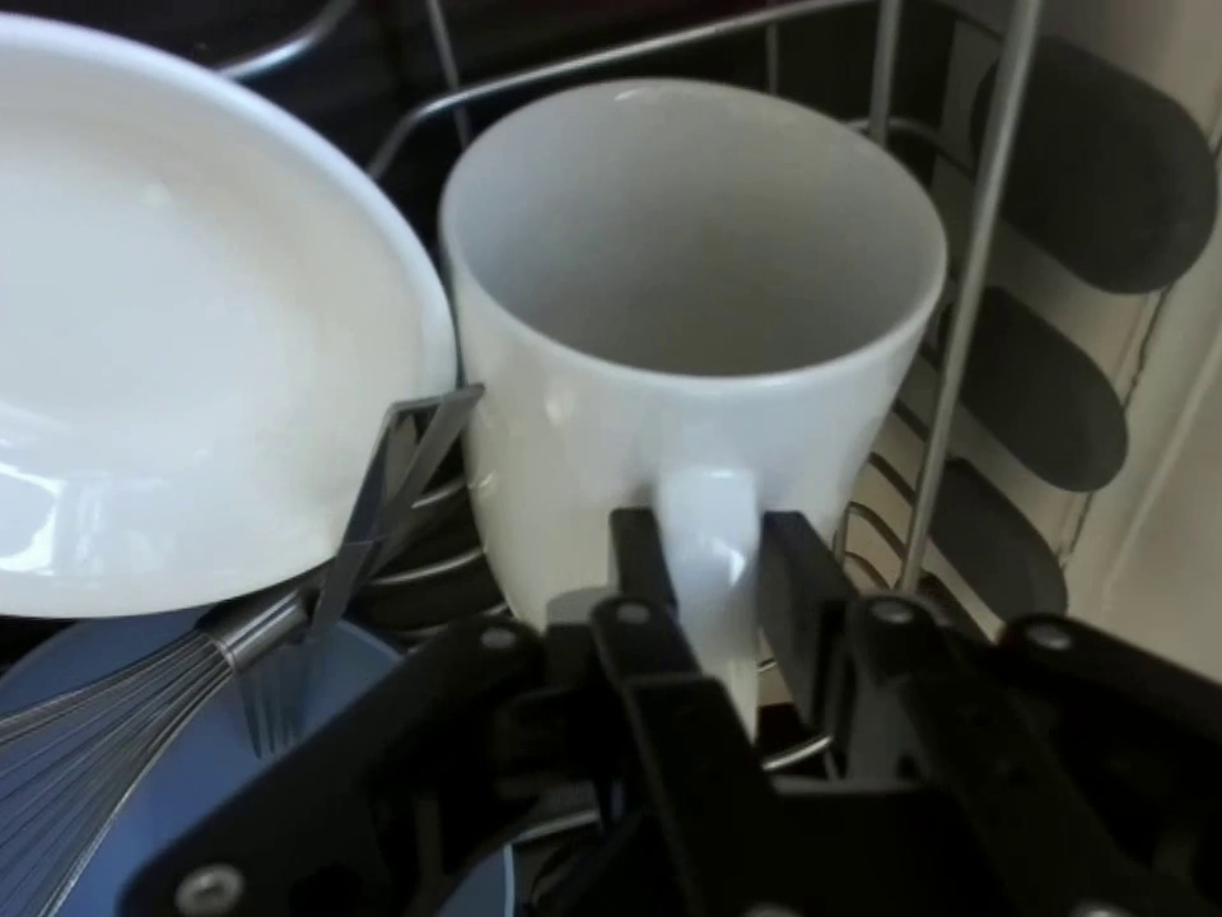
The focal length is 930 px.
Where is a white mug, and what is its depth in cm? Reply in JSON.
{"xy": [553, 446], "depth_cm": 16.8}
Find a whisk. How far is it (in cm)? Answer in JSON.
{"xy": [107, 726], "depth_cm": 24.6}
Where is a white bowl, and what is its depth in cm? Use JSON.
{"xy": [43, 319], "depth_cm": 17.7}
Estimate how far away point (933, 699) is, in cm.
10.0
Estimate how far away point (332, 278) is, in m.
0.170
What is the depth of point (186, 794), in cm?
30.6
